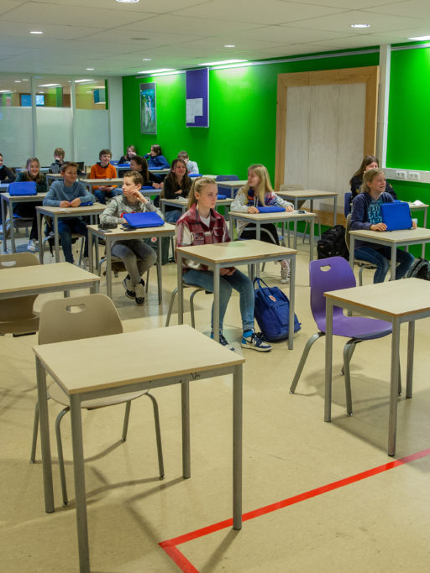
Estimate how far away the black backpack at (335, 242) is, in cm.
648.0
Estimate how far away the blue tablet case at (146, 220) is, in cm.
592.2
